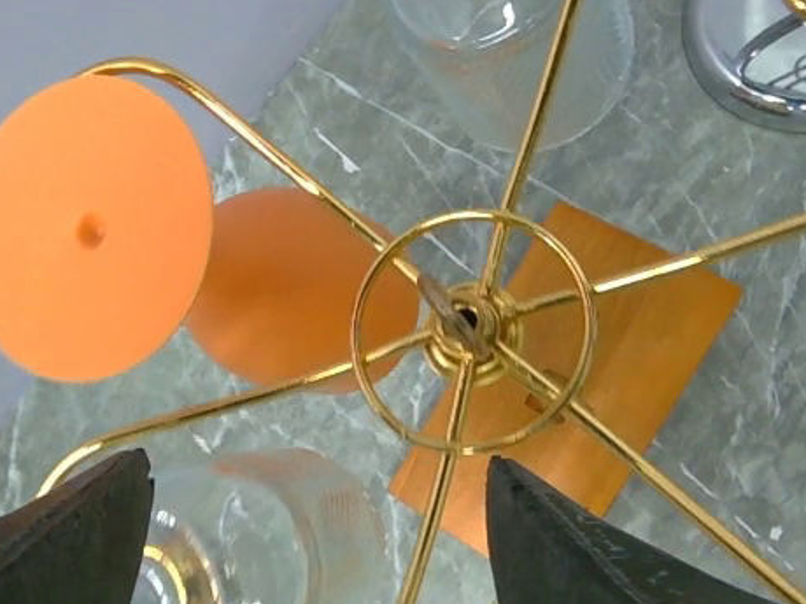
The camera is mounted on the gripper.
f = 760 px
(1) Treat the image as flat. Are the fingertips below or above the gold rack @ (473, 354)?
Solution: below
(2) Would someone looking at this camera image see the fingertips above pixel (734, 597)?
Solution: yes
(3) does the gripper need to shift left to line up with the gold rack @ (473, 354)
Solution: no
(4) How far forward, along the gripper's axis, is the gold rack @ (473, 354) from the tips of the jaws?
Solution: 3.4 cm
